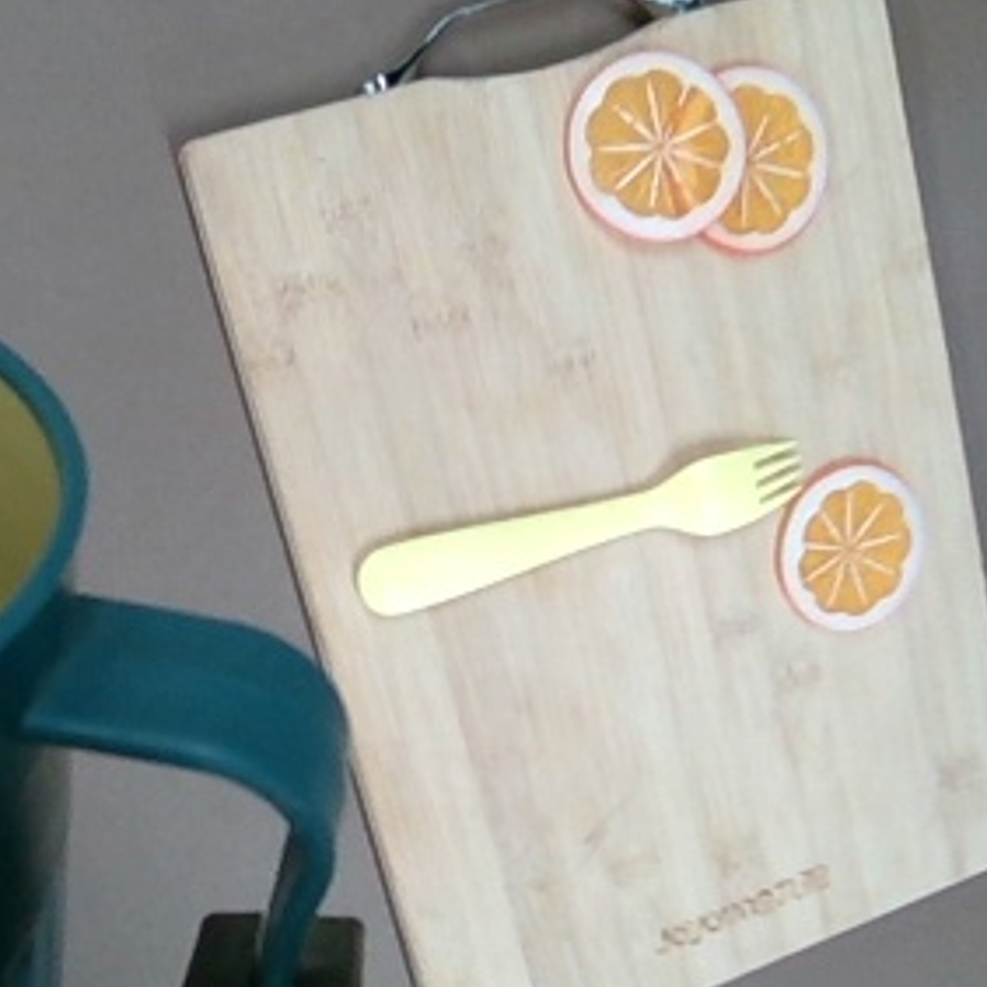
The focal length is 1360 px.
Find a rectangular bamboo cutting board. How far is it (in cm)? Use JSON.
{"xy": [638, 782], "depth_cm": 46.7}
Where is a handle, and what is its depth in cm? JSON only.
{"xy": [169, 687], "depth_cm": 11.4}
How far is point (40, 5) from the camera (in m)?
0.392
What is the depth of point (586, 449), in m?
0.441
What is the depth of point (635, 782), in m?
0.467
